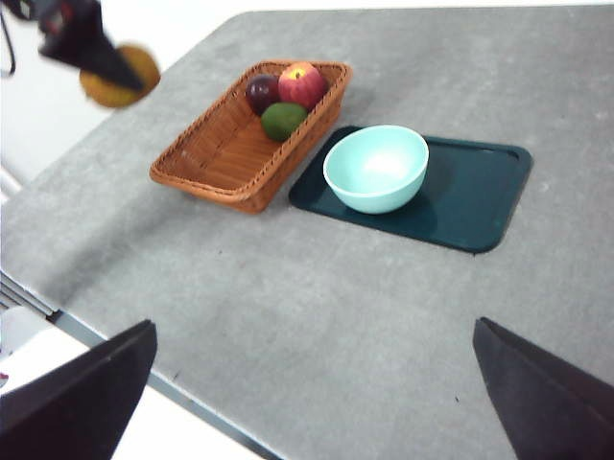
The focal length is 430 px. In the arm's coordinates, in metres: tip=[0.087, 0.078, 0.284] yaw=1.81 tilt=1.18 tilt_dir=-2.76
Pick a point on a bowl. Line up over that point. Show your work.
Bowl: at (376, 167)
Spot straight below the gripper: below the image
Error right in the image: about 0.003 m
Error up in the image: about 0.372 m
Image right, in the arm's axes = (cos(yaw), sin(yaw)) = (cos(1.81), sin(1.81)) = (-0.237, 0.972)
Image up, in the arm's axes = (-sin(yaw), cos(yaw)) = (-0.972, -0.237)
Move = error right * image right + error up * image up = 0.003 * (-0.237, 0.972) + 0.372 * (-0.972, -0.237) = (-0.362, -0.085) m
New position = tip + move = (0.087, 0.078) + (-0.362, -0.085) = (-0.275, -0.007) m
Length of the move = sqrt((-0.362)^2 + (-0.085)^2) = 0.372 m
Lined up before the move (within 0.02 m)? 0.372 >= 0.02, so no
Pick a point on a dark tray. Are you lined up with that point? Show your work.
Dark tray: at (463, 205)
Spot straight below the gripper: below the image
Error right in the image: about 0.090 m
Error up in the image: about 0.296 m
Image right, in the arm's axes = (cos(yaw), sin(yaw)) = (cos(1.81), sin(1.81)) = (-0.237, 0.972)
Image up, in the arm's axes = (-sin(yaw), cos(yaw)) = (-0.972, -0.237)
Move = error right * image right + error up * image up = 0.090 * (-0.237, 0.972) + 0.296 * (-0.972, -0.237) = (-0.309, 0.017) m
New position = tip + move = (0.087, 0.078) + (-0.309, 0.017) = (-0.222, 0.095) m
Length of the move = sqrt((-0.309)^2 + 0.017^2) = 0.309 m
Lined up (within 0.02 m)? 0.309 >= 0.02, so no
